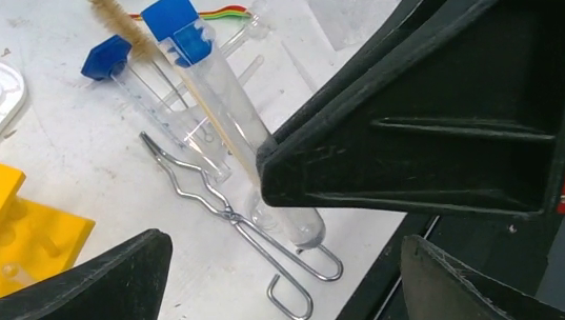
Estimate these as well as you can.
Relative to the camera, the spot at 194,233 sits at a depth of 43.0 centimetres.
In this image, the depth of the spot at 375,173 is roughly 12.7 centimetres.
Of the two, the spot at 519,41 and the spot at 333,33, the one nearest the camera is the spot at 519,41.
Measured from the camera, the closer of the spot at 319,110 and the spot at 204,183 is the spot at 319,110.
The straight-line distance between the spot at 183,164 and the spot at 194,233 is 7.0 centimetres.
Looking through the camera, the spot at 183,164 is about 45.4 centimetres away.
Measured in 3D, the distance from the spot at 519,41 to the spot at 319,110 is 5.7 centimetres.
